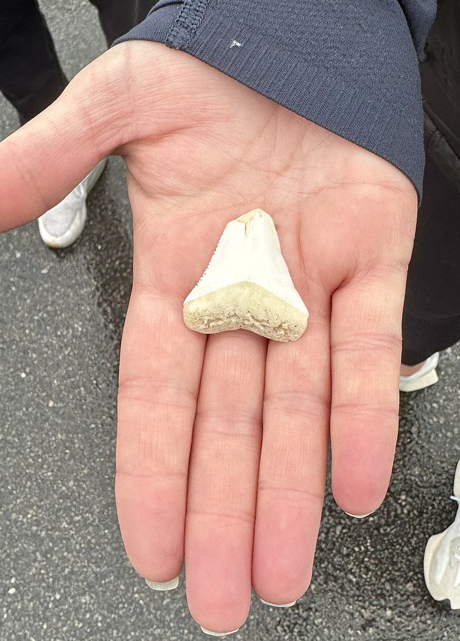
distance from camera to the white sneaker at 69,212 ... 1.67 meters
